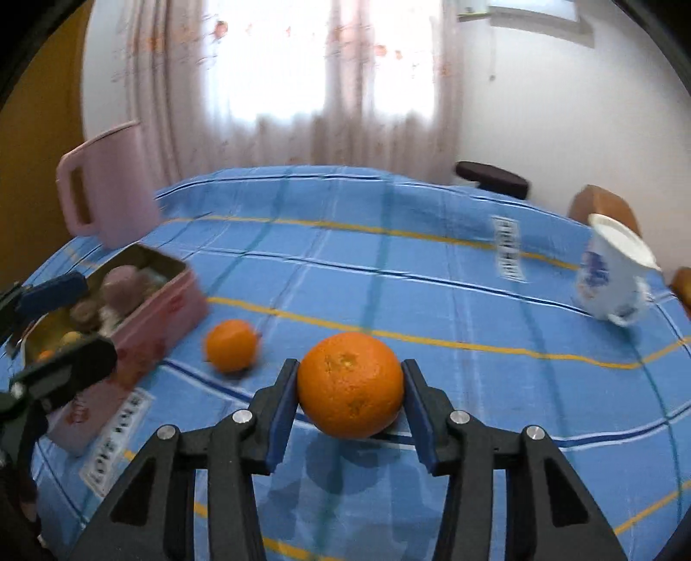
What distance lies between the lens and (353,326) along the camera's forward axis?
0.21 m

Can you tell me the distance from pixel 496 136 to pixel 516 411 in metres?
2.48

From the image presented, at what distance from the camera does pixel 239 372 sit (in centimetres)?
17.0

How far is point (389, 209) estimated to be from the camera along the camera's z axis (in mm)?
319

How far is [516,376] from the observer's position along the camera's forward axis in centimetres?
15.9

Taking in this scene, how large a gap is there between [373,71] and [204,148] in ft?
3.50

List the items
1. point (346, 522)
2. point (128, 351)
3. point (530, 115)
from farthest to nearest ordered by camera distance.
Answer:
point (530, 115) > point (128, 351) > point (346, 522)

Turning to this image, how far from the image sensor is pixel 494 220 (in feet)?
0.94

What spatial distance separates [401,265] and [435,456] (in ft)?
0.73

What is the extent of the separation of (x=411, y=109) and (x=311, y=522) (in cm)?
214.7

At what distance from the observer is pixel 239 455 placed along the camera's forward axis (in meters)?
0.06

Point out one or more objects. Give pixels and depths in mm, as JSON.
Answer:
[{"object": "big orange", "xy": [351, 385], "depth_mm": 95}, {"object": "pink tin", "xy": [169, 311], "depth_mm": 175}, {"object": "smaller orange", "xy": [230, 345], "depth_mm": 159}, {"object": "blue cloth", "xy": [432, 276], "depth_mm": 256}]

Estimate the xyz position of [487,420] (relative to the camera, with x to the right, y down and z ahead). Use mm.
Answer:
(87, 77, 136)

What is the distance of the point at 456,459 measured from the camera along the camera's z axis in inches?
2.43

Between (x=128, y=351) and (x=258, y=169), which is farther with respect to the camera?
(x=258, y=169)

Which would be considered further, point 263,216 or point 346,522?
point 263,216

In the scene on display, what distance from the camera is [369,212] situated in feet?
1.07

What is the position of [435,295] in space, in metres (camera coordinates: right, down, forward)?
(0.079, -0.002, 0.233)
